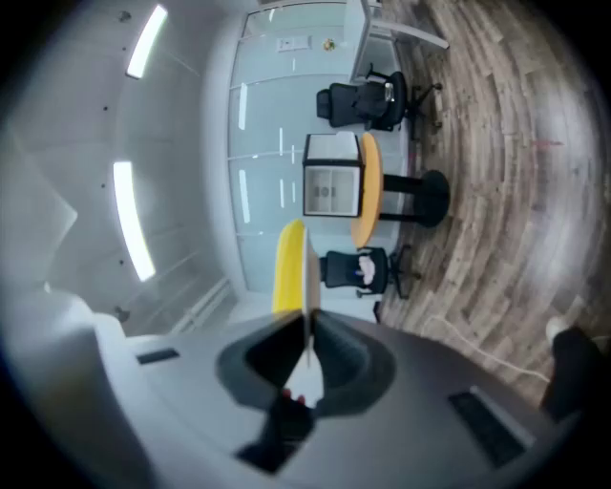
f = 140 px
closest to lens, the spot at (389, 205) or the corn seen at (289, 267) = The corn seen at (289, 267).
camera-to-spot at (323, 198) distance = 1.27 metres.
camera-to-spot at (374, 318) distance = 2.02 metres.
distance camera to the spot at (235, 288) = 2.40 metres.
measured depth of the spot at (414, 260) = 1.33 metres.
